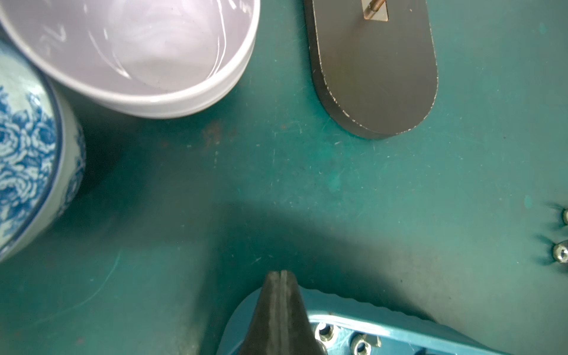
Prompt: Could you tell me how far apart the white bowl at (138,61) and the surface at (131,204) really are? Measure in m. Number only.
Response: 0.092

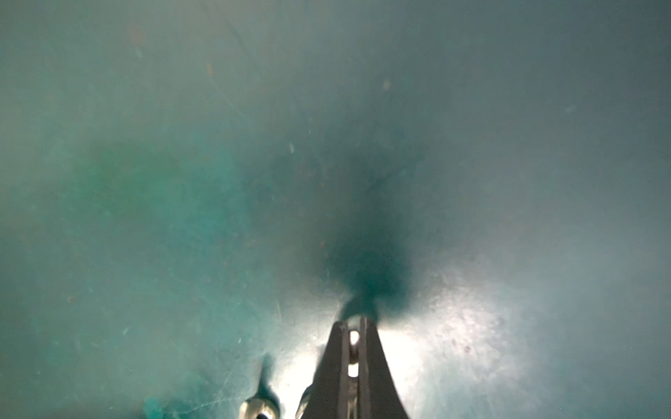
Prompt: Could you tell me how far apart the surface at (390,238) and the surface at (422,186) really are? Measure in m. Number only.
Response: 0.026

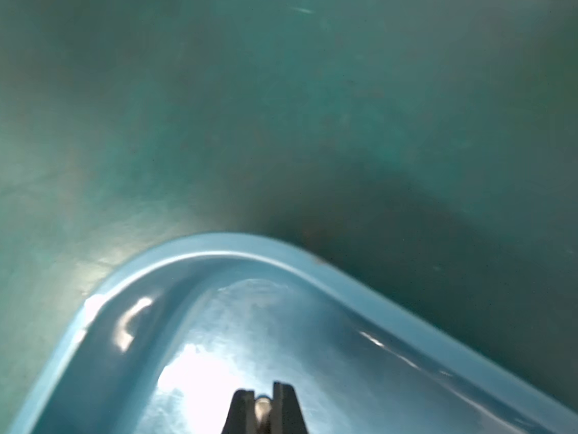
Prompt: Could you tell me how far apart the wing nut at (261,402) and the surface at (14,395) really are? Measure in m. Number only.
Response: 0.144

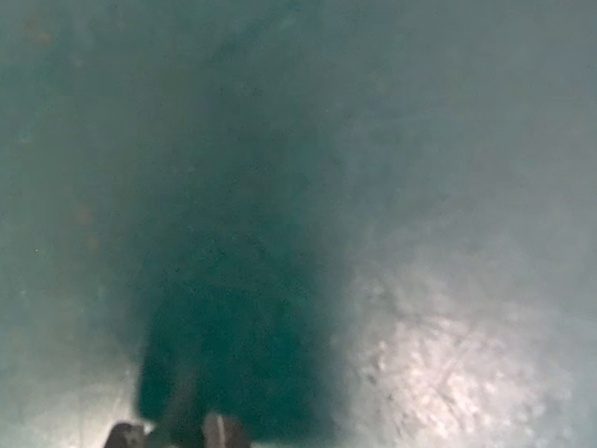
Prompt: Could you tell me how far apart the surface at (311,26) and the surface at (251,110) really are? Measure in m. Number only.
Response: 0.017

